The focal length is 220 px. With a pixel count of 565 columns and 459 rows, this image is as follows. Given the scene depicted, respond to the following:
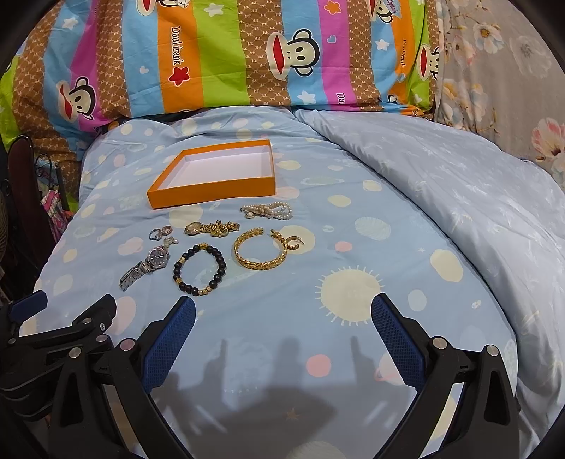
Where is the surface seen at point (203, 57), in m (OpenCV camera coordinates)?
(-0.253, -0.566, 0.480)

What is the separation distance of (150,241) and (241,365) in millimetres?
205

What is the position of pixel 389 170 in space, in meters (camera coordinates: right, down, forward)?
(0.187, -0.120, 0.346)

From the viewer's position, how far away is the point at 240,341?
0.16 meters

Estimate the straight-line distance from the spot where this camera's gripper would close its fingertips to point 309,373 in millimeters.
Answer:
70

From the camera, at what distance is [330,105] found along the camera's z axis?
693mm

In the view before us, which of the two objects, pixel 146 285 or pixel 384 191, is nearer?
pixel 146 285

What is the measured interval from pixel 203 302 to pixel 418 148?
55.6 centimetres

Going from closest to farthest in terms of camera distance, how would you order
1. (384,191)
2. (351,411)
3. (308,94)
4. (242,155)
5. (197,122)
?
(351,411)
(384,191)
(242,155)
(197,122)
(308,94)

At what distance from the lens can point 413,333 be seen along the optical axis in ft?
0.24

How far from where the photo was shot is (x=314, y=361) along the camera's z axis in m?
0.15

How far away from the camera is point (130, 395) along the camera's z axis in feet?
0.13

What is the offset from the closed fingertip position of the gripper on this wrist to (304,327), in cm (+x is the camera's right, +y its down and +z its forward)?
(1.6, 3.8, 4.4)

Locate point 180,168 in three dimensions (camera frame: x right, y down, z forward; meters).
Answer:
(-0.226, -0.150, 0.426)

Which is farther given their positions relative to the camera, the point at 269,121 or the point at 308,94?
the point at 308,94

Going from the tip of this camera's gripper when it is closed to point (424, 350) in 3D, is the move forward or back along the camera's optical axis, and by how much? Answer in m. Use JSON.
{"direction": "back", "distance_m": 0.067}

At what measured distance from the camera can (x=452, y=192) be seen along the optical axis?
0.930ft

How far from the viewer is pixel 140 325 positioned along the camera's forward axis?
0.546 ft

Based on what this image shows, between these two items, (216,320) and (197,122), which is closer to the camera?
(216,320)

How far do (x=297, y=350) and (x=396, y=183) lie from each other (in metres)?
0.31

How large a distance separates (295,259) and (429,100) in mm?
1074

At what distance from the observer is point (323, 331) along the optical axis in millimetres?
169

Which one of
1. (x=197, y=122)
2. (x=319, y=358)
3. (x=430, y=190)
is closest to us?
(x=319, y=358)

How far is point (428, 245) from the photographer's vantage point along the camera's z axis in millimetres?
238

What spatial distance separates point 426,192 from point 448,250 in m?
0.10

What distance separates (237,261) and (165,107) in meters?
0.63

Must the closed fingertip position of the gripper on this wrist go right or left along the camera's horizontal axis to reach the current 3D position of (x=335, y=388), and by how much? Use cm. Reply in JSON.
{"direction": "right", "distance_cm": 3.8}
